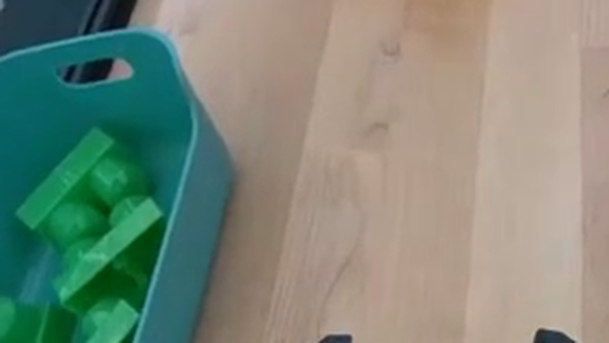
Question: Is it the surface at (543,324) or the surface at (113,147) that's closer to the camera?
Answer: The surface at (543,324).

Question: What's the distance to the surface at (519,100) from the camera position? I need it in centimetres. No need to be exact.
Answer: ~33 cm.

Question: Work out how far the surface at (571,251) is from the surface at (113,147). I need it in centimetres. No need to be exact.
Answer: ~24 cm.

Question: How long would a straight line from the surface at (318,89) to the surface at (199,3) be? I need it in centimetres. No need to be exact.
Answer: ~13 cm.

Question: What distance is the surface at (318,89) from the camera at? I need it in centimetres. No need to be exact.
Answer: ~39 cm.

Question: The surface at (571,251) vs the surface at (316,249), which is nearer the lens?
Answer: The surface at (571,251).

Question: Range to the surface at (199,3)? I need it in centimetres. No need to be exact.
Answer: ~48 cm.

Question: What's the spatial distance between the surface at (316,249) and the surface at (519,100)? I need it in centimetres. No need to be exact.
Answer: ~12 cm.

